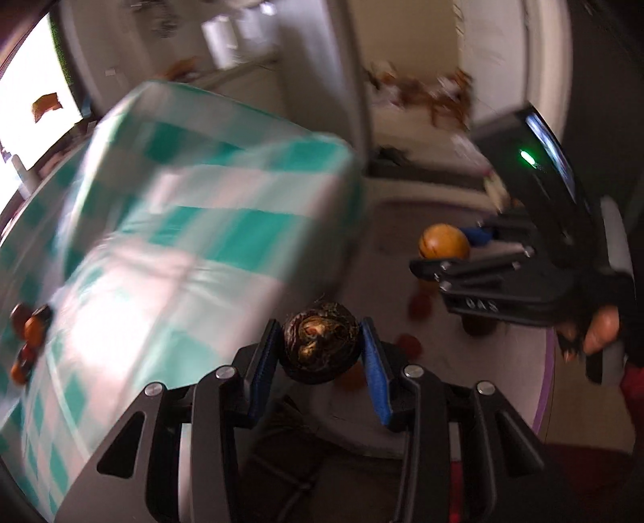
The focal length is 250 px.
**Question:** Quick one: depth of the checked tablecloth @ column 181, row 225?
(A) 13.8 cm (B) 8.8 cm (C) 21.6 cm
**Answer:** (C) 21.6 cm

**Question:** Depth of the dark wrinkled fruit @ column 320, row 342 from the viewer?
(A) 26.4 cm (B) 10.3 cm (C) 16.5 cm
**Answer:** (B) 10.3 cm

**Question:** Estimate how far from the lens the spot at column 175, row 265 is.
(A) 18.2 cm (B) 12.0 cm
**Answer:** (A) 18.2 cm

